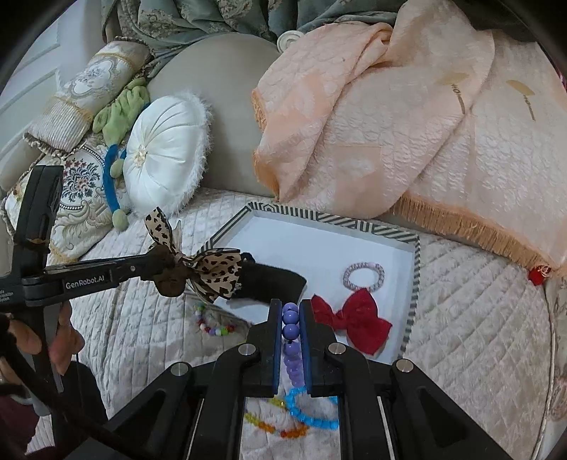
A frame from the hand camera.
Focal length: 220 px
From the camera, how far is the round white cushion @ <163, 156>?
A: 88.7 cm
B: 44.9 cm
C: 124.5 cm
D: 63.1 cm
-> B
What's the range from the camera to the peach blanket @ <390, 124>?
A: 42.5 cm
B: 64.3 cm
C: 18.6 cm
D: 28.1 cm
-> D
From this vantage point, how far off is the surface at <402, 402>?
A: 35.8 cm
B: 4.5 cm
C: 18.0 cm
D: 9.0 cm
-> B
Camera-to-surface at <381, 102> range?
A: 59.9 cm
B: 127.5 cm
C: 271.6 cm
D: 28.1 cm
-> D
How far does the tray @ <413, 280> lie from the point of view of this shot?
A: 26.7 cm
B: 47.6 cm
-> A
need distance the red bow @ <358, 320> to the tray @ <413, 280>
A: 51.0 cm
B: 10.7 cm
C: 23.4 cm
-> B
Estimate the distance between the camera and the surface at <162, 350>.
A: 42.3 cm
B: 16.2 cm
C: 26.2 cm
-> C
